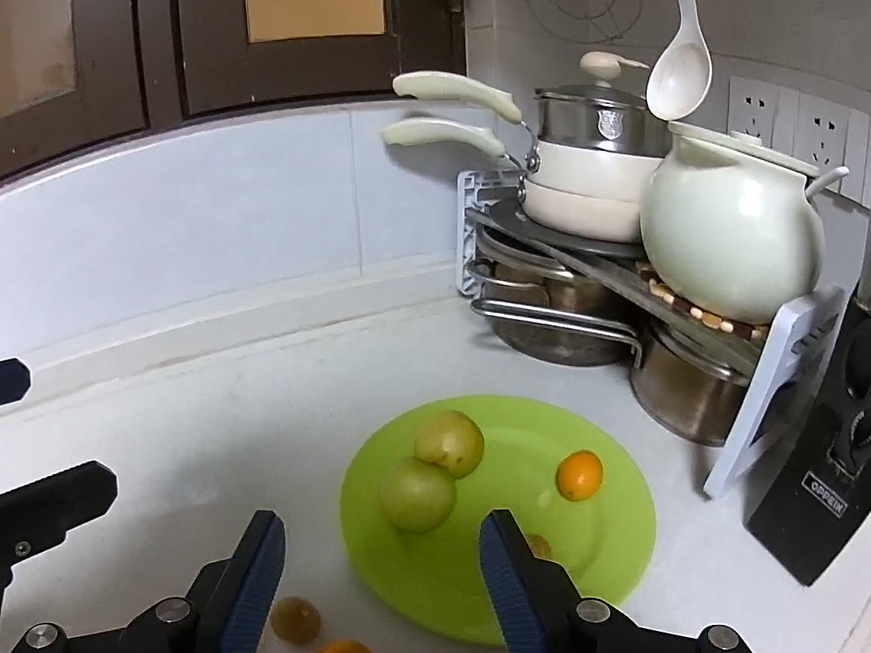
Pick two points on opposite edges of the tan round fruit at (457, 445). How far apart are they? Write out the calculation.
True size ≈ 4.7 cm
Opposite edges: (421, 426), (481, 457)
Size in the image = sqrt((481 - 421)^2 + (457 - 426)^2) = 68 px
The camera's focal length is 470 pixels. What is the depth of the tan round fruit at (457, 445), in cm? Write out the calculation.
Distance = focal length * true size / size in the image = 470 * 4.7 / 68 = 32.5 cm
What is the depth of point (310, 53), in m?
0.434
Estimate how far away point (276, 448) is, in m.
0.384
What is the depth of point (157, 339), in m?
0.479
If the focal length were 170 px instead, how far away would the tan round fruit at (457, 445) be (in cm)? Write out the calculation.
Distance = focal length * true size / size in the image = 170 * 4.7 / 68 = 11.8 cm
